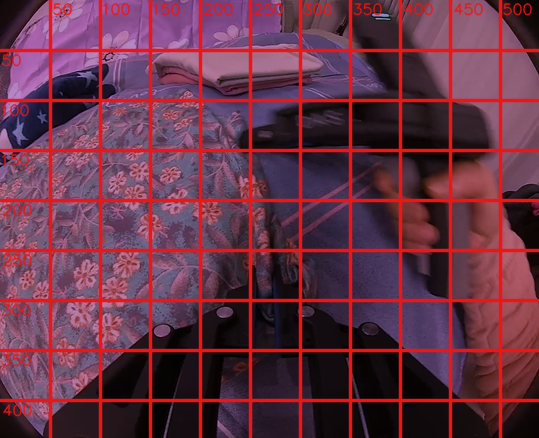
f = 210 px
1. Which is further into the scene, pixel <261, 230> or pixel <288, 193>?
pixel <288, 193>
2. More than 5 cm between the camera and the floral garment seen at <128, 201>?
yep
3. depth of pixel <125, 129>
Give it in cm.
about 16.1 cm
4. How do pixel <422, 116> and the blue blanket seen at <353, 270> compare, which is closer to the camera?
pixel <422, 116>
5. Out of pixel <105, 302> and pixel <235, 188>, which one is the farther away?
pixel <235, 188>
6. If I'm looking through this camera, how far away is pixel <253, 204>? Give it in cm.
about 13.4 cm
